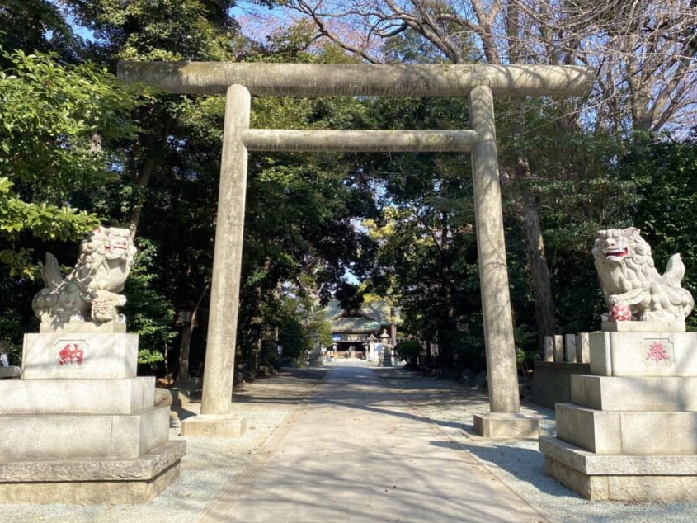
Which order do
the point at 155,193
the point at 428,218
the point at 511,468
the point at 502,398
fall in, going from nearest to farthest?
the point at 511,468 → the point at 502,398 → the point at 155,193 → the point at 428,218

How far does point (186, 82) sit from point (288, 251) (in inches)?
406

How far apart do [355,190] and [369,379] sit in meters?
9.06

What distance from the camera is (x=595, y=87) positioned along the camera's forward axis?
10.6m

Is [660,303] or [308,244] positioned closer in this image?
[660,303]

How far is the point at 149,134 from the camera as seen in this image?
12.0m

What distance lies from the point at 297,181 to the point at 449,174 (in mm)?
4296

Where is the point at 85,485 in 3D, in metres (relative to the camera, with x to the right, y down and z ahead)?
(-2.26, 1.92, 5.00)

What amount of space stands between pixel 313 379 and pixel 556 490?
19356 millimetres

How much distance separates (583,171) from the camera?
1213cm

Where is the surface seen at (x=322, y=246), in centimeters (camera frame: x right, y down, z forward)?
(-96, -59, 2160)

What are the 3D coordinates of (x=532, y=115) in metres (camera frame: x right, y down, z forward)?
(4.11, -3.26, 12.53)

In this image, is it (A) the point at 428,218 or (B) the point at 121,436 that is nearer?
(B) the point at 121,436

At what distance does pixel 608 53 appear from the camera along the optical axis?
7671 mm

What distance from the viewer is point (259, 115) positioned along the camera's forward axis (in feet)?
37.6

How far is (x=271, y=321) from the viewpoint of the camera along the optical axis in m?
23.8

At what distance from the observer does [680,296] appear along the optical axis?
547cm

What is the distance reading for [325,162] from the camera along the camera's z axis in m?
14.2

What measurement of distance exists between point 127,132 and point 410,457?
16.6 ft

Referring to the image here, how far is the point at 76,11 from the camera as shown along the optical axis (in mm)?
11266

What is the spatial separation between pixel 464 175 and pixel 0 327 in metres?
10.5

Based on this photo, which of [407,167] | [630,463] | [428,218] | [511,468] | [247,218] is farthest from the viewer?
[428,218]

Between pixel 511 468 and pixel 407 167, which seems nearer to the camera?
pixel 511 468
